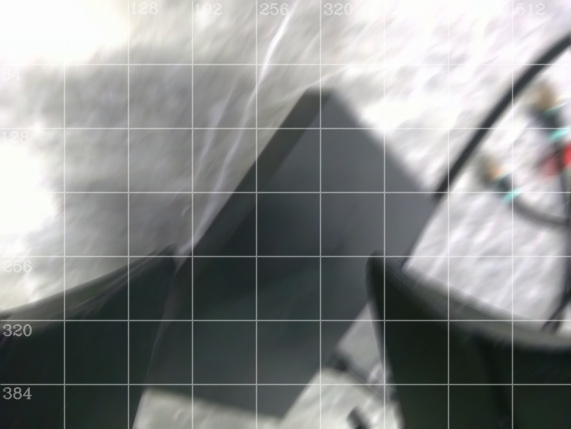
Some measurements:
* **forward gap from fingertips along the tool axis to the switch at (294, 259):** 1 centimetre
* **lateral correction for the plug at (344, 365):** right
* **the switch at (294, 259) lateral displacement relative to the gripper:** 1 centimetre to the right
